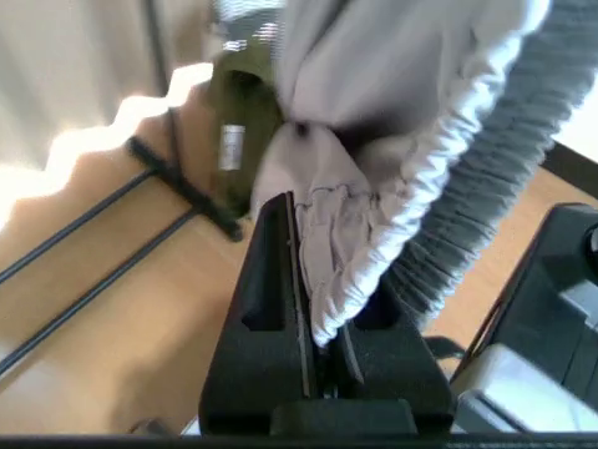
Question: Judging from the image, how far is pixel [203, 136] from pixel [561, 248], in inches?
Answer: 34.5 in.

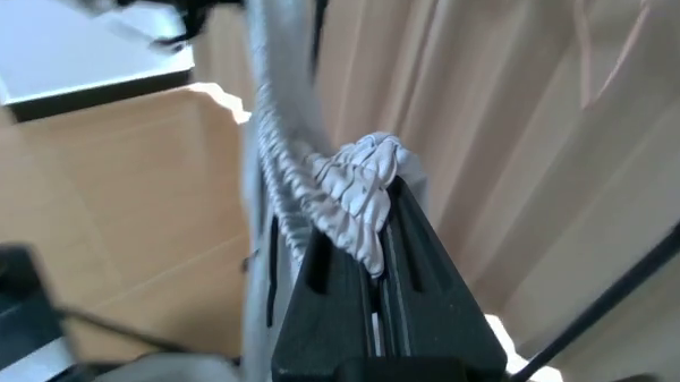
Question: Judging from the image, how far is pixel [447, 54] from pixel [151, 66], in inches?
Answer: 60.2 in.

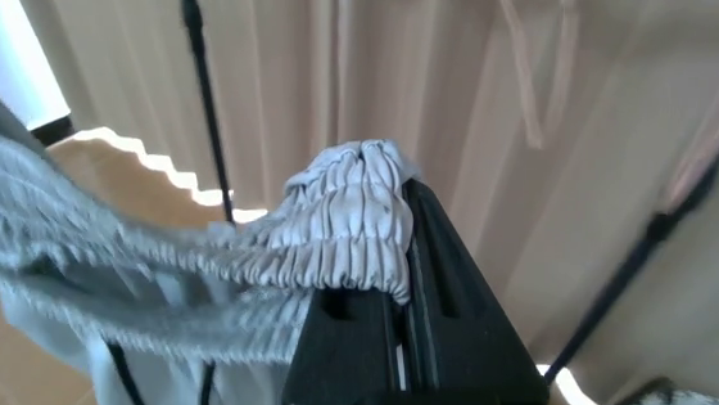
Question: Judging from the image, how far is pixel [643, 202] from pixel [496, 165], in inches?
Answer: 10.3 in.

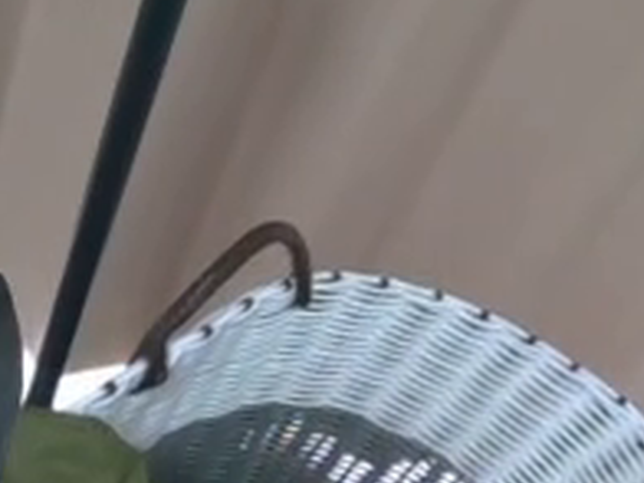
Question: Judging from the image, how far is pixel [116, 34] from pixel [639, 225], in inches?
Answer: 19.8 in.

